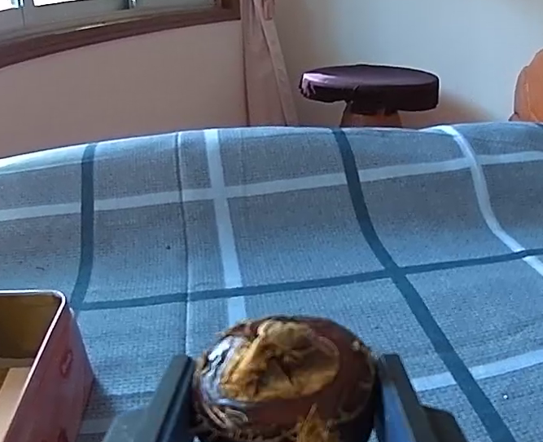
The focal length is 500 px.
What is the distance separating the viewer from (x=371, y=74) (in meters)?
2.136

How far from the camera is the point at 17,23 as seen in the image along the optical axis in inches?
48.73

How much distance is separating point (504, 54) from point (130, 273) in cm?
238.3

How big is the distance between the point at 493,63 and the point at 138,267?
2368 millimetres

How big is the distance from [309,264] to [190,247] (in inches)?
3.44

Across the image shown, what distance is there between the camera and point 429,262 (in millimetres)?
327

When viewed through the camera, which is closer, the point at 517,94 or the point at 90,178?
the point at 90,178

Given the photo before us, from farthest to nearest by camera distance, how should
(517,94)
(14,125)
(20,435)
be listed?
(517,94)
(14,125)
(20,435)

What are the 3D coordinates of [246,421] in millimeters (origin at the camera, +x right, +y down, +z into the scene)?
(-5, 40, 94)

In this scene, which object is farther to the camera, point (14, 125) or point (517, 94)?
point (517, 94)

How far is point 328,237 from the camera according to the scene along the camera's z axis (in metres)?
0.364

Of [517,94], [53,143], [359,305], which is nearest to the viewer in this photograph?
[359,305]

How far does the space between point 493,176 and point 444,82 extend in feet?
7.194

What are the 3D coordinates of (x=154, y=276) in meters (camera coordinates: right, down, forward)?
(-0.080, 0.037, 0.331)

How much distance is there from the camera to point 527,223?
1.223ft

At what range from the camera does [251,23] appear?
7.525 feet

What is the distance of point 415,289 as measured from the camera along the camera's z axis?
0.298 metres

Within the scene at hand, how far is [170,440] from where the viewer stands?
0.087 meters

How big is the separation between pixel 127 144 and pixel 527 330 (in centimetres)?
33.2

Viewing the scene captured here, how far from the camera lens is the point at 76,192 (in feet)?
1.239

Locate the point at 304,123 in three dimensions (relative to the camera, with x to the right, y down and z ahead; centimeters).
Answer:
(16.9, -51.0, 257.1)

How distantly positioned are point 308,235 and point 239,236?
0.050 meters

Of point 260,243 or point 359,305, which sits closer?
point 359,305
